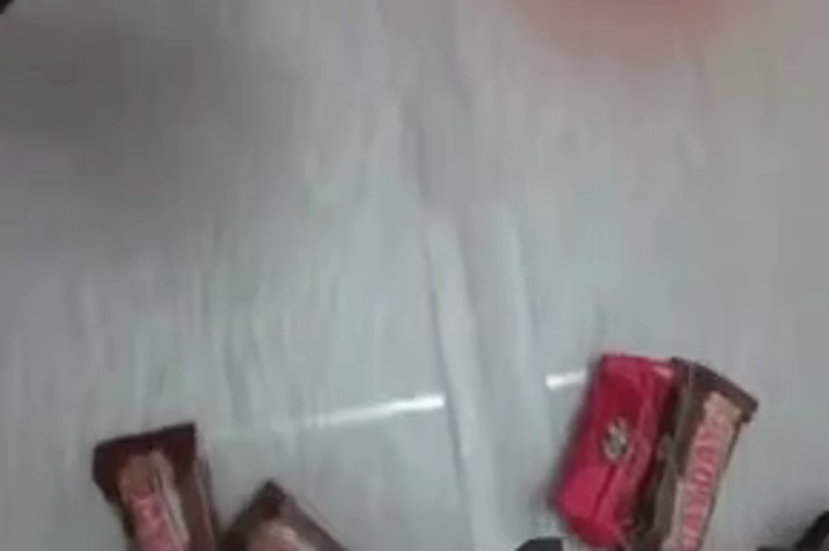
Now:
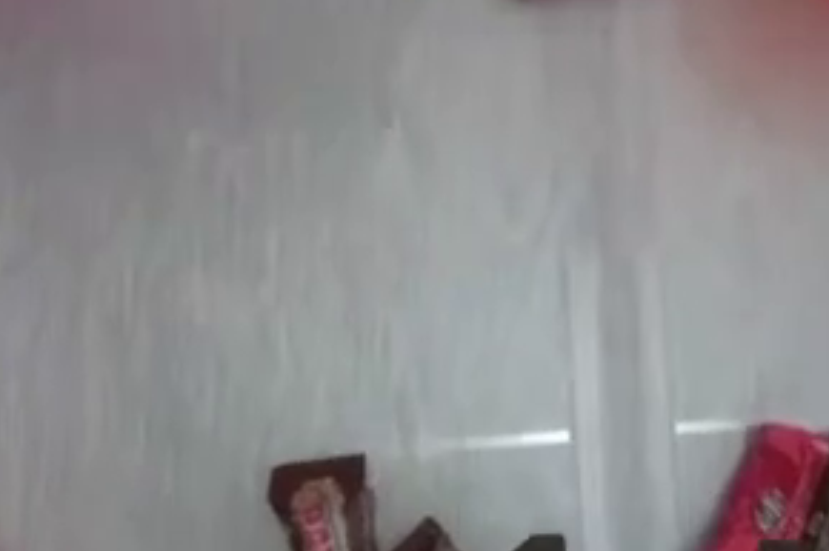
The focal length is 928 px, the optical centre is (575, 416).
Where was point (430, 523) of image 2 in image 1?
[271, 486]
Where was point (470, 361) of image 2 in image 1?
[299, 317]
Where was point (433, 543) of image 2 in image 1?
[277, 506]
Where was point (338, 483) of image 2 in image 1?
[168, 455]
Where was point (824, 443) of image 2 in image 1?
[665, 369]
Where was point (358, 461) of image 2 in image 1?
[188, 430]
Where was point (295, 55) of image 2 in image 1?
[73, 3]
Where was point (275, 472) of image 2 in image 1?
[98, 450]
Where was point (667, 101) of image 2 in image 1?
[481, 36]
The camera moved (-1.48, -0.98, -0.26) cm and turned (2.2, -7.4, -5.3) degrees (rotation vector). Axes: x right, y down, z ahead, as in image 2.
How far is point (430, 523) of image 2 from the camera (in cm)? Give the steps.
Match in image 1: (271, 486)
Lens distortion: small
With the camera's turn undone = (271, 486) rotated by (-2.2, 7.4, 5.3) degrees = (392, 497)
Parallax in x = 392 - 430 = -38 px
Pixels from centre = 392 - 575 = -183 px
Depth = (focal length · move right - pixels from centre · move ahead) / parallax = (928 · (-1.48) - (-183) · (-0.26)) / (-38) = (-1373.44 - 47.58) / (-38) = -1421.02 / (-38) = 37.4 cm
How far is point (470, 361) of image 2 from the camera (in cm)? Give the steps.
Match in image 1: (299, 317)
Lens distortion: small
With the camera's turn undone = (299, 317) rotated by (-2.2, 7.4, 5.3) degrees = (434, 336)
Parallax in x = 434 - 470 = -36 px
Pixels from centre = 434 - 575 = -141 px
Depth = (focal length · move right - pixels from centre · move ahead) / parallax = (928 · (-1.48) - (-141) · (-0.26)) / (-36) = (-1373.44 - 36.66) / (-36) = -1410.1 / (-36) = 39.2 cm
